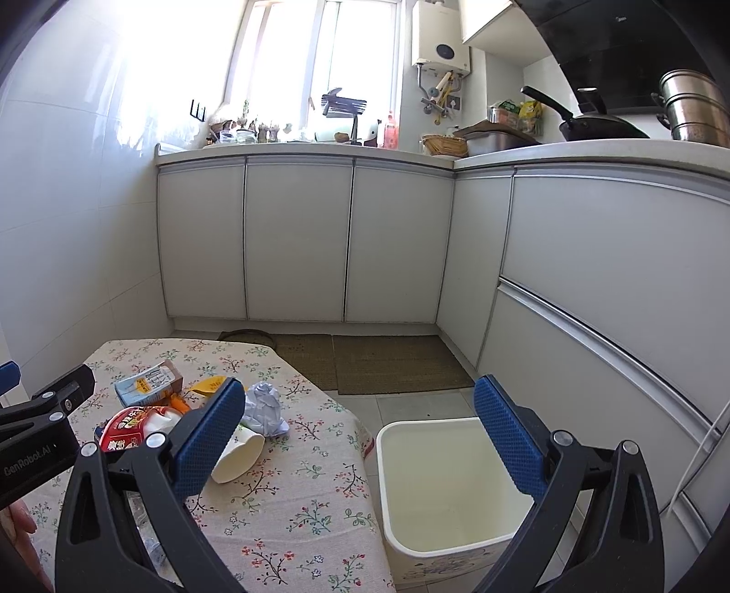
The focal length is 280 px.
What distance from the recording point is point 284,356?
1017mm

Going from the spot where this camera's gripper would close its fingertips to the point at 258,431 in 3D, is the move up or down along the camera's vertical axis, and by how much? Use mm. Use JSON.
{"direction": "down", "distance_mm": 134}

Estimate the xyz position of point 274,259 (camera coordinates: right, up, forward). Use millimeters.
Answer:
(-320, 159, 1024)

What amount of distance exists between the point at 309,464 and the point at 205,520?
0.156 meters

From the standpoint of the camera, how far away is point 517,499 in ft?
0.959

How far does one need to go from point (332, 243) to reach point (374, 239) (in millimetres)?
159

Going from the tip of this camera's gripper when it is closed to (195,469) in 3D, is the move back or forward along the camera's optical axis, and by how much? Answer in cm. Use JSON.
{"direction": "back", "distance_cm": 6.7}

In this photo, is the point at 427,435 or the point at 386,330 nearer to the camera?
the point at 427,435

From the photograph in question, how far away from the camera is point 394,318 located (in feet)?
3.864

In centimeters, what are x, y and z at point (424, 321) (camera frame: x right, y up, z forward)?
(28.2, -8.5, 119.9)

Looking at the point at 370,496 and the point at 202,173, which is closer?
the point at 370,496

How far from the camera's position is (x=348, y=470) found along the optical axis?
1.015ft

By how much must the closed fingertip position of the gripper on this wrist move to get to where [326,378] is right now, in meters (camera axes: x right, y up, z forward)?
(-0.111, -0.222, 0.787)

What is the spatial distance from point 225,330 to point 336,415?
0.897 meters

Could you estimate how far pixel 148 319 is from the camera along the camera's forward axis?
887mm

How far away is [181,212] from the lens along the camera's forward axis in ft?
2.962

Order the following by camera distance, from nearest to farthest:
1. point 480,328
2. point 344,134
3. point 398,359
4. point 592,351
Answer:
point 592,351 < point 480,328 < point 398,359 < point 344,134

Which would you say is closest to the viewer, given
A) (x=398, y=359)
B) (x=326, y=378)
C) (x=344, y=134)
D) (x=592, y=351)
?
(x=592, y=351)

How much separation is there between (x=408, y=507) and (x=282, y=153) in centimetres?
109.9

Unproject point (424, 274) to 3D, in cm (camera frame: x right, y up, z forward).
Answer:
(26.7, 11.0, 111.9)

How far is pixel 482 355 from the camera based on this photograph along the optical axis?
81.4 centimetres

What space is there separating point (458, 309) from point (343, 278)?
0.453 metres

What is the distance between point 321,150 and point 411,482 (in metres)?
1.006

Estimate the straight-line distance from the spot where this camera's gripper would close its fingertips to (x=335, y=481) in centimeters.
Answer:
24.5

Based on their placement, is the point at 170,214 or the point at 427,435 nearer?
the point at 427,435

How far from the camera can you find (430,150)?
1068 mm

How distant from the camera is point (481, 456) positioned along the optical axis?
1.331 ft
